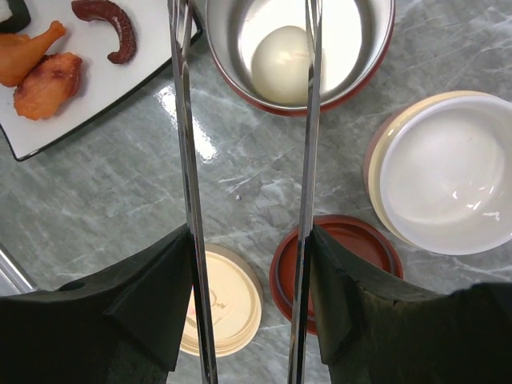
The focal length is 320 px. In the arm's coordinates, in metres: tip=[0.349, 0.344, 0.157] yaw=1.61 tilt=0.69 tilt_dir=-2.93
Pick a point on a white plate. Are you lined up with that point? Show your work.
White plate: at (107, 82)
Spot straight below the gripper: (279, 180)
Offset right in the image ~ -0.150 m
Offset up in the image ~ 0.087 m
Image right, in the arm's axes = (cos(yaw), sin(yaw)) = (cos(1.61), sin(1.61)) = (-0.039, 0.999)
Image up, in the arm's axes = (-sin(yaw), cos(yaw)) = (-0.999, -0.039)
Move = offset right * image right + offset up * image up = -0.150 * (-0.039, 0.999) + 0.087 * (-0.999, -0.039) = (-0.081, -0.153) m
Goal = tip + move = (0.349, 0.344) + (-0.081, -0.153) = (0.268, 0.191) m
Distance to move = sqrt((-0.081)**2 + (-0.153)**2) = 0.173 m
Lined up (within 0.02 m)? 0.173 >= 0.02, so no
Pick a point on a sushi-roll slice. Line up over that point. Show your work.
Sushi-roll slice: at (14, 16)
Spot straight below the gripper: (279, 180)
Offset right in the image ~ -0.221 m
Offset up in the image ~ 0.140 m
Image right, in the arm's axes = (cos(yaw), sin(yaw)) = (cos(1.61), sin(1.61)) = (-0.039, 0.999)
Image up, in the arm's axes = (-sin(yaw), cos(yaw)) = (-0.999, -0.039)
Move = offset right * image right + offset up * image up = -0.221 * (-0.039, 0.999) + 0.140 * (-0.999, -0.039) = (-0.131, -0.226) m
Goal = tip + move = (0.349, 0.344) + (-0.131, -0.226) = (0.218, 0.118) m
Distance to move = sqrt((-0.131)**2 + (-0.226)**2) = 0.261 m
Already lined up (within 0.02 m)? 0.261 >= 0.02, so no
